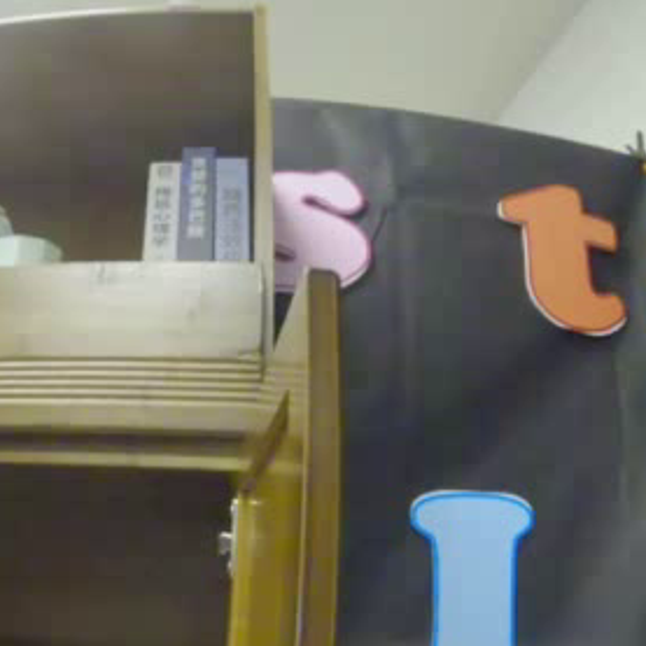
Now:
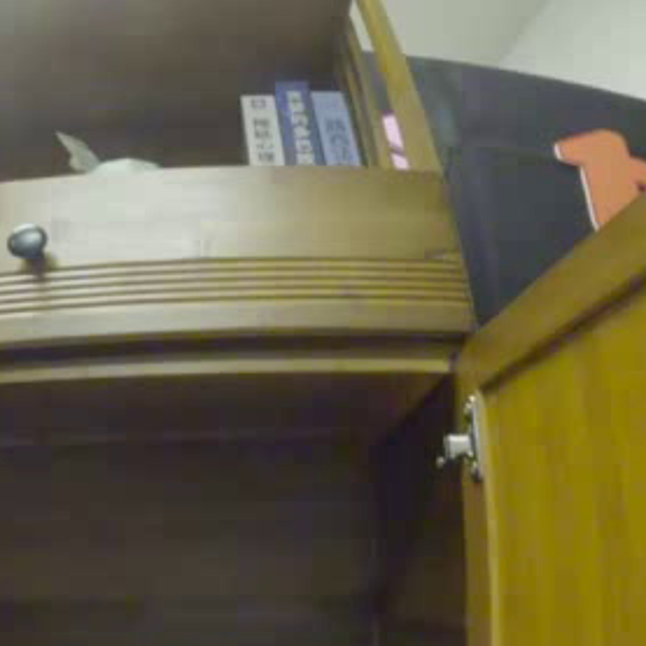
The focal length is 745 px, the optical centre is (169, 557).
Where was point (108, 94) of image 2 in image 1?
[43, 150]
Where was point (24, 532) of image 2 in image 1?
out of view
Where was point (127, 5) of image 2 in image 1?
[56, 70]
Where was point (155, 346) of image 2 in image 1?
out of view
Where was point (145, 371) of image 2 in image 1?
out of view
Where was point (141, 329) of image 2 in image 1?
out of view
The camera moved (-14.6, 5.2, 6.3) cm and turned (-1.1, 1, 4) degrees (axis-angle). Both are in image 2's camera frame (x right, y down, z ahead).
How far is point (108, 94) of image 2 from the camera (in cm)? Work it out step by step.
Same point in image 1: (43, 150)
Lens distortion: too large to triangulate
Depth by eye ≈ 82.1 cm
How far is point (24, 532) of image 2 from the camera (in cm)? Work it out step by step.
Same point in image 1: out of view, so can't triangulate
Depth by eye ≈ 80.6 cm
